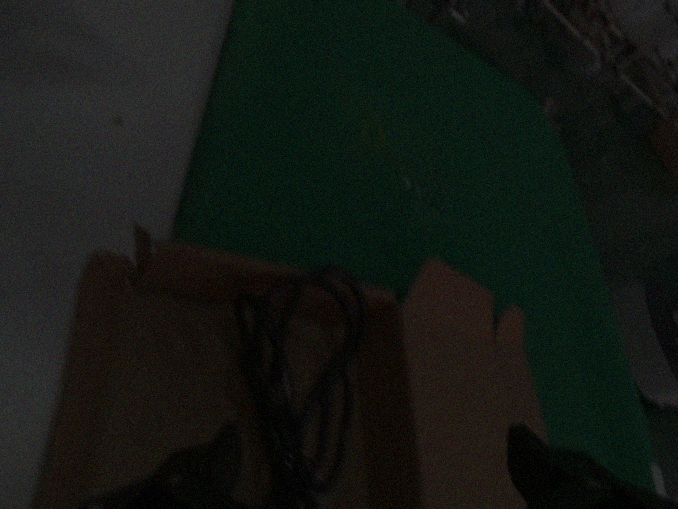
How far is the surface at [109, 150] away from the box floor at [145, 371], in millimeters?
approx. 162 millimeters

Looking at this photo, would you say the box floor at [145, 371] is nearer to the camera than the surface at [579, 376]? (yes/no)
yes

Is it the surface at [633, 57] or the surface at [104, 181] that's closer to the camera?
the surface at [104, 181]

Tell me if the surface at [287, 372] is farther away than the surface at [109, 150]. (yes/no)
no

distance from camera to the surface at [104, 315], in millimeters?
approx. 252 millimeters

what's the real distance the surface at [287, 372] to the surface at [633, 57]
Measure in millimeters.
approx. 4918 millimeters

